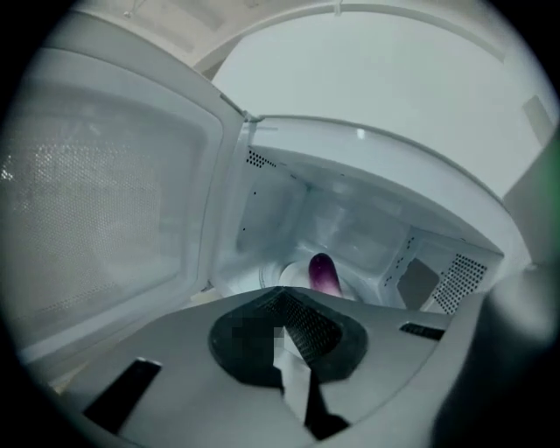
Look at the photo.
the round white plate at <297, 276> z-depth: 23.2 cm.
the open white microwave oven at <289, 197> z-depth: 25.7 cm.
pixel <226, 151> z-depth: 10.9 cm.
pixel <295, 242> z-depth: 31.6 cm.
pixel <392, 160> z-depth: 6.9 cm.
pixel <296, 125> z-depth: 9.1 cm.
